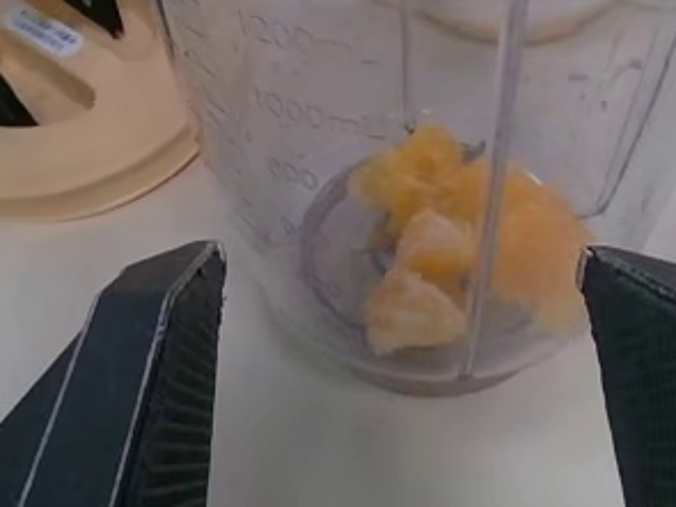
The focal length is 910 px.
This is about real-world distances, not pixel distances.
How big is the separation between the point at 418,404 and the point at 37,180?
0.15 m

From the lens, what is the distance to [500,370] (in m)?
0.23

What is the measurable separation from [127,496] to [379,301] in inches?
6.27

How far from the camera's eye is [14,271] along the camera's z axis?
281mm

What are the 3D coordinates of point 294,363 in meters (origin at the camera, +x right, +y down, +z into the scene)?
(-0.012, 0.029, 0.245)

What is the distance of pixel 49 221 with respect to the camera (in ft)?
0.97

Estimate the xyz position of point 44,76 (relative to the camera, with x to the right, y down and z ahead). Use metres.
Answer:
(-0.110, -0.066, 0.330)

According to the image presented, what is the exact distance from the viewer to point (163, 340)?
2.88 inches

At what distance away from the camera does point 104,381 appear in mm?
68

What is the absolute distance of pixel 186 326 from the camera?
3.18 inches

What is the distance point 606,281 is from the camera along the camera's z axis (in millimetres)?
95

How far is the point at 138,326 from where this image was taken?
0.243ft

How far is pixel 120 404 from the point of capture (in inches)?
2.62

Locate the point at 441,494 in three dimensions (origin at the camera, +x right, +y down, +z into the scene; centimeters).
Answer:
(2.4, 5.6, 21.8)
